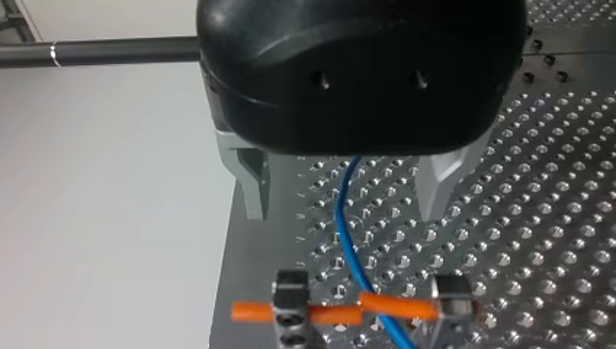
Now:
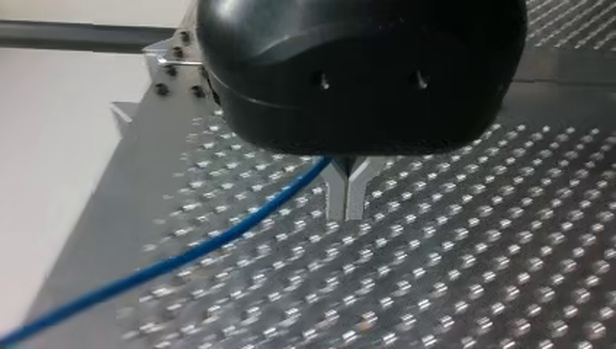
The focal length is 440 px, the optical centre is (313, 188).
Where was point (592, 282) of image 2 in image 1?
out of view
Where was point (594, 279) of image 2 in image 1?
out of view
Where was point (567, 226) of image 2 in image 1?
out of view
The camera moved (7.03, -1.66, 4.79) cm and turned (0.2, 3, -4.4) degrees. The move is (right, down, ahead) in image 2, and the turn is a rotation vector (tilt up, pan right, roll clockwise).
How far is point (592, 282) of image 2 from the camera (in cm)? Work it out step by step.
In image 1: out of view, so can't triangulate
Depth: about 25.2 cm
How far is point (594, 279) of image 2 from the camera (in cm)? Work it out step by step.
In image 1: out of view, so can't triangulate
Depth: about 25.4 cm
